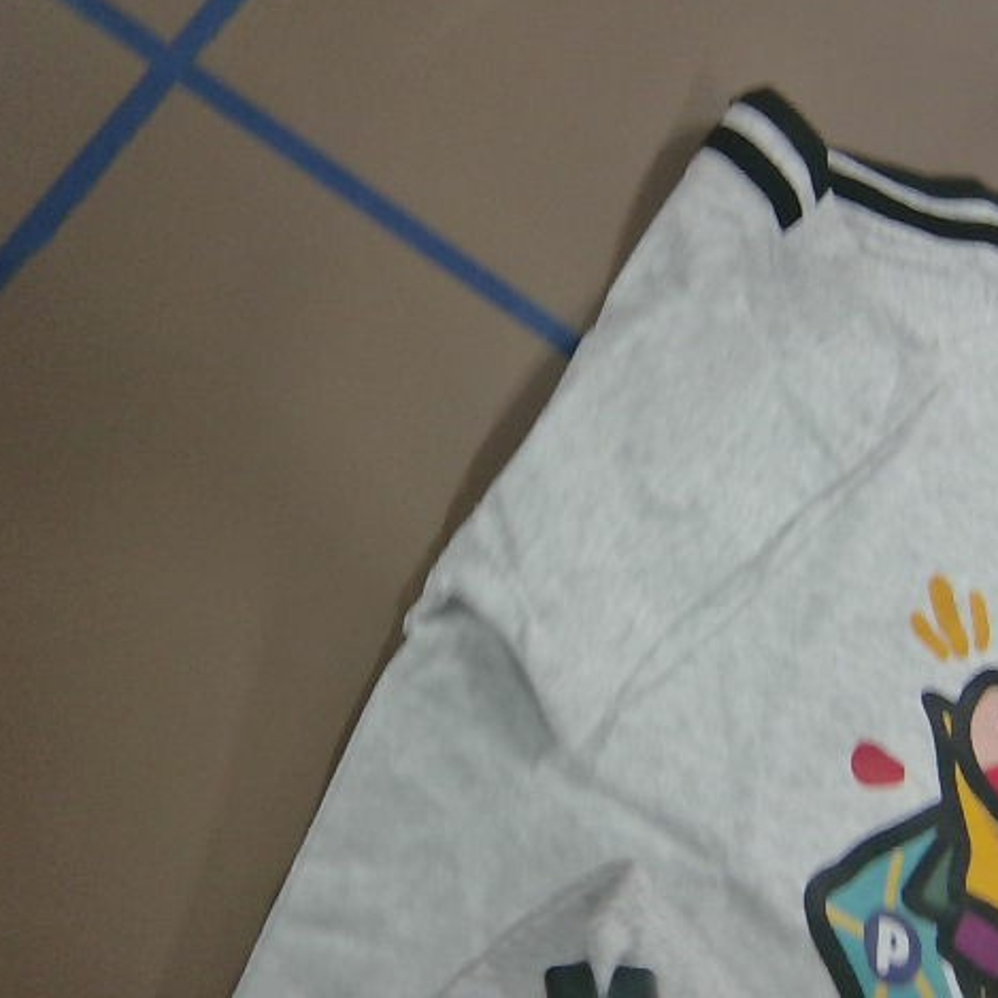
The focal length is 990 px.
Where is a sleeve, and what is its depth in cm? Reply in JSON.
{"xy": [722, 392], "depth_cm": 36.7}
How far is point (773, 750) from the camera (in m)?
0.349
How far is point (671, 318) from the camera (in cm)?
36.6
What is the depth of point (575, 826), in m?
0.320
